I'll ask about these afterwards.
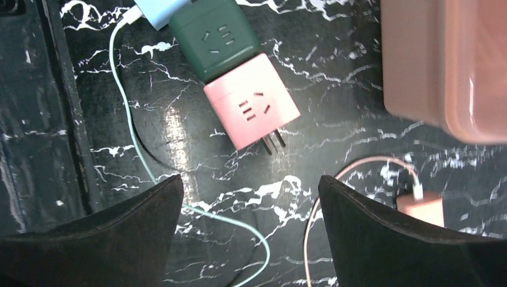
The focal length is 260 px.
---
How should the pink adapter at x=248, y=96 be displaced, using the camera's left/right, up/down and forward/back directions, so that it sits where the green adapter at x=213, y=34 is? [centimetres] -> 2.7 centimeters left; 4.7 centimeters up; 0.7 centimeters back.
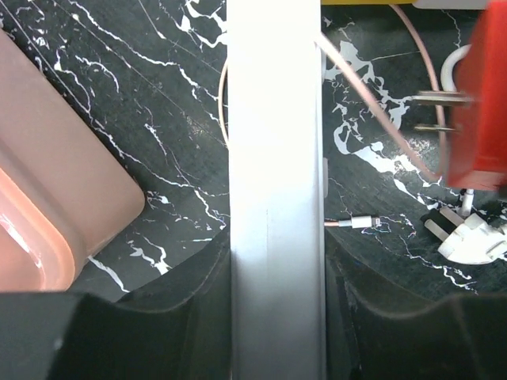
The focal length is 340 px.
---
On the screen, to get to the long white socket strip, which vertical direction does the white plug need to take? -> Up.
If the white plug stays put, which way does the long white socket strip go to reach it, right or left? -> Right.
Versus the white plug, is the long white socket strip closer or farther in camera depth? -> Closer.
